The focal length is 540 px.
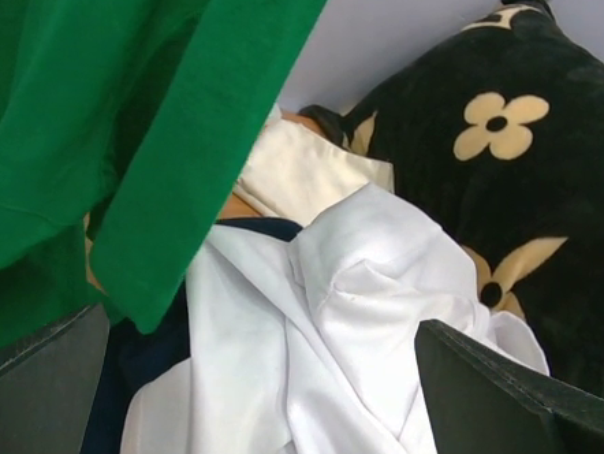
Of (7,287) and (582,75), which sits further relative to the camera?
(582,75)

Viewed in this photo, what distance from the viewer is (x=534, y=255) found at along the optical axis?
618 millimetres

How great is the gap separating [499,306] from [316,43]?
18.79 inches

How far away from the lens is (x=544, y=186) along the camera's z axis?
633 mm

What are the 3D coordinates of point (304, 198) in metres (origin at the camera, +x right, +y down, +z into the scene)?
(0.001, -0.035, 0.694)

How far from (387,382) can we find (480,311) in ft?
0.283

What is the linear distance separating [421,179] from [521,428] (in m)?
0.684

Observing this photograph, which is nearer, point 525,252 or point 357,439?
point 357,439

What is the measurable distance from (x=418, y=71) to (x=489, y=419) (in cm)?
77.2

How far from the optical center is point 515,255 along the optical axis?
0.631 meters

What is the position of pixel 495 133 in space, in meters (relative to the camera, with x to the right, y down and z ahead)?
(0.238, -0.115, 0.687)

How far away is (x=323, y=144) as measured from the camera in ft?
2.686

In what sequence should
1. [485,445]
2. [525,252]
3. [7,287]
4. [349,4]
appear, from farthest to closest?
[349,4], [525,252], [7,287], [485,445]

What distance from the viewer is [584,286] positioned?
23.04 inches

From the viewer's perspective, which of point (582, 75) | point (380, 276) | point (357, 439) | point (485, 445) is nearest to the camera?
point (485, 445)

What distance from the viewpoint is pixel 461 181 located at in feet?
2.296

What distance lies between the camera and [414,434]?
0.246 m

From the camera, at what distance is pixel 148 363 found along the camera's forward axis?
259 millimetres

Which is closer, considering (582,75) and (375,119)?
(582,75)

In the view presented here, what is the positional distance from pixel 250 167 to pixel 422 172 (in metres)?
0.243

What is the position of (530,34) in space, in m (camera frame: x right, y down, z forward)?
(0.315, -0.265, 0.777)

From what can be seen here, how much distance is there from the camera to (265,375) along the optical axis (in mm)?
241

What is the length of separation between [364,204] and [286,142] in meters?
0.486
